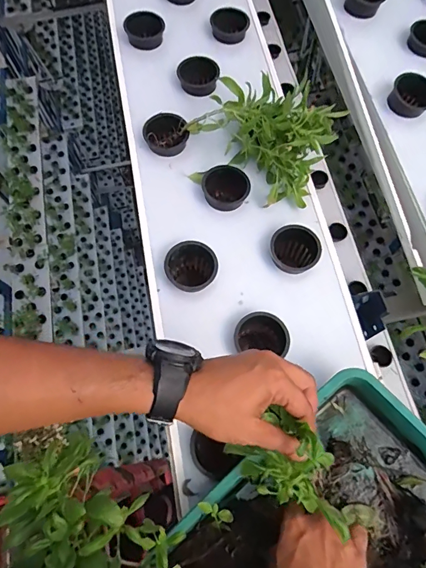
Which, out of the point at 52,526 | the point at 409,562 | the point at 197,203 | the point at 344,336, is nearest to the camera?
the point at 52,526

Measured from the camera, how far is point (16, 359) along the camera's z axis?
0.970 ft

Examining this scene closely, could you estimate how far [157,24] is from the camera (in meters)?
0.758

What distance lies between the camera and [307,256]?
25.79 inches

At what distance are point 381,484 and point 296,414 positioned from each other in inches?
9.49

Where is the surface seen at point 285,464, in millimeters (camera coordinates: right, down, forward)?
(70, 176, 386)

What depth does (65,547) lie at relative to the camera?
1.160 ft

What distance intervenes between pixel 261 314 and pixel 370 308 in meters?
0.295

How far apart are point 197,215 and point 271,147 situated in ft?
0.513

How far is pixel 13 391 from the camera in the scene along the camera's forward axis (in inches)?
11.35

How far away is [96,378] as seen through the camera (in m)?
0.308

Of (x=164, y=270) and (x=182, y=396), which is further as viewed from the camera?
(x=164, y=270)

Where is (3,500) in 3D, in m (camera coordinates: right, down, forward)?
(-0.322, 0.332, 0.608)

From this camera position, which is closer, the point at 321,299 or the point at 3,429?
the point at 3,429

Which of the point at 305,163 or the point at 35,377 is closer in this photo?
the point at 35,377

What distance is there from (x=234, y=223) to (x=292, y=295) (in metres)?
0.148

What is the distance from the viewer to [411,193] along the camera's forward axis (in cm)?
63.8

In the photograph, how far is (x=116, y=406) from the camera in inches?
12.53

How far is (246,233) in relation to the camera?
0.626m

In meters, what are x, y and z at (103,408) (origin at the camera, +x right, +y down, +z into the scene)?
(-0.088, 0.100, 0.319)

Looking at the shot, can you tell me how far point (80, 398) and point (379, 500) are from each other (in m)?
0.390

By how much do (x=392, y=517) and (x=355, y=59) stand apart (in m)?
0.750

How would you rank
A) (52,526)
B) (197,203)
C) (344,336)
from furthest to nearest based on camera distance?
(197,203), (344,336), (52,526)
